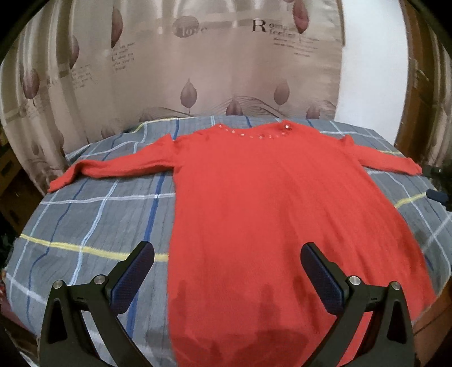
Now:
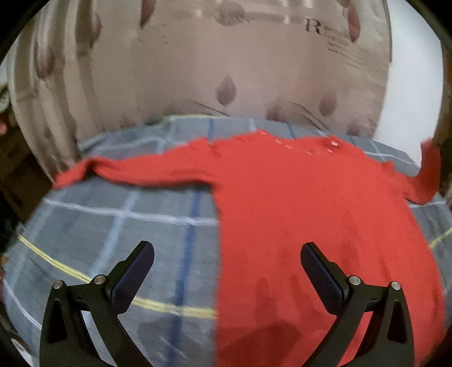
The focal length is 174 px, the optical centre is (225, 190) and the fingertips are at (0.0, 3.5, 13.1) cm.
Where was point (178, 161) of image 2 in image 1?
[149, 155]
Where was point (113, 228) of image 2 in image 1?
[97, 209]
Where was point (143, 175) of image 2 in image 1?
[121, 169]
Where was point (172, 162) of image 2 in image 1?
[144, 156]
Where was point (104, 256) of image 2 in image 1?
[91, 230]
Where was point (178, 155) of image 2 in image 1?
[149, 151]
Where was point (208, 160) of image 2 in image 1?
[173, 152]
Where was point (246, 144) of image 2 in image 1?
[205, 136]
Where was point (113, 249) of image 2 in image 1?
[97, 223]
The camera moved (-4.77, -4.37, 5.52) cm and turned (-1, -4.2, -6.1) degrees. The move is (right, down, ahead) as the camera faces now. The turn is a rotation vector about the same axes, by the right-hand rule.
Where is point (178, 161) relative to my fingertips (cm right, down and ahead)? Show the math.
Match in image 1: (149, 155)
Lens distortion: too large to triangulate
Estimated depth ≈ 27.7 cm
Right of the camera ≈ -7.8 cm
Down from the camera ≈ -4.8 cm
From the fingertips = (right, down, depth) - fingertips = (-7.8, -4.8, 27.7) - (0.0, 3.5, 13.1) = (-7.8, -8.3, 14.6) cm
Between the fingers? no
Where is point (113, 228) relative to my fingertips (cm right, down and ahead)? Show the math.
Match in image 1: (97, 209)
Lens distortion: too large to triangulate
Estimated depth ≈ 18.7 cm
Right of the camera ≈ -14.5 cm
Down from the camera ≈ 4.9 cm
From the fingertips = (right, down, depth) - fingertips = (-14.5, 4.9, 18.7) - (0.0, 3.5, 13.1) = (-14.5, 1.4, 5.6) cm
Between the fingers? no
